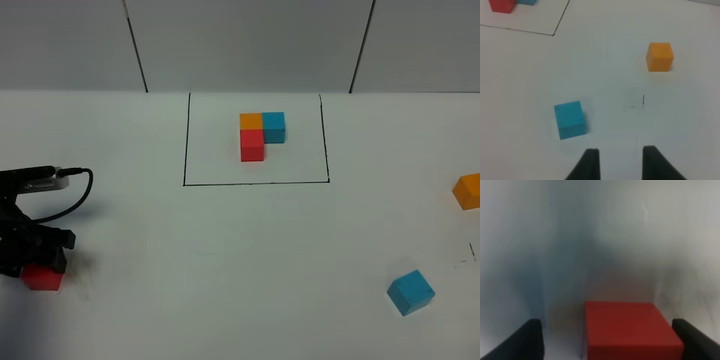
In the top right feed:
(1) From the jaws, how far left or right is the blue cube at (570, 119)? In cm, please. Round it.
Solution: In the left-right direction, the blue cube at (570, 119) is displaced from the claw by 6 cm left.
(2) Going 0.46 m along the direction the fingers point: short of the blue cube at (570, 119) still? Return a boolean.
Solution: false
